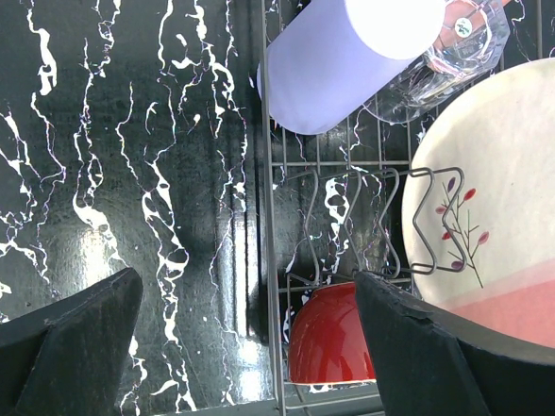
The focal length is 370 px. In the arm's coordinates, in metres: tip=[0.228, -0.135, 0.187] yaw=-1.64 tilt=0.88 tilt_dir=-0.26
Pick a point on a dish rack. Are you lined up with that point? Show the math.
Dish rack: pixel (383, 174)
Spot straight below the gripper: (207, 251)
Gap right in the picture ≈ 0.170 m
Gap up in the picture ≈ 0.074 m
Picture right, in the arm's axes = (cos(yaw), sin(yaw)) = (cos(-1.64), sin(-1.64)) = (-0.069, -0.998)
Picture up, in the arm's axes = (-sin(yaw), cos(yaw)) = (0.998, -0.069)
Move = gap right × picture right + gap up × picture up = 0.170 × (-0.069, -0.998) + 0.074 × (0.998, -0.069) = (0.062, -0.175) m
Goal = tip + move = (0.228, -0.135) + (0.062, -0.175) = (0.290, -0.310) m
Distance to move = √(0.062² + (-0.175)²) = 0.186 m
Lined up (within 0.02 m)? 0.186 ≥ 0.02, so no
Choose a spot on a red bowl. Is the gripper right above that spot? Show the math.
Red bowl: pixel (327, 348)
Spot straight below the gripper: (207, 251)
Gap right in the picture ≈ 0.068 m
Gap up in the picture ≈ -0.057 m
Picture right, in the arm's axes = (cos(yaw), sin(yaw)) = (cos(-1.64), sin(-1.64)) = (-0.069, -0.998)
Picture up, in the arm's axes = (-sin(yaw), cos(yaw)) = (0.998, -0.069)
Move = gap right × picture right + gap up × picture up = 0.068 × (-0.069, -0.998) + (-0.057) × (0.998, -0.069) = (-0.062, -0.064) m
Goal = tip + move = (0.228, -0.135) + (-0.062, -0.064) = (0.166, -0.199) m
Distance to move = √((-0.062)² + (-0.064)²) = 0.089 m
Lined up (within 0.02 m)? 0.089 ≥ 0.02, so no
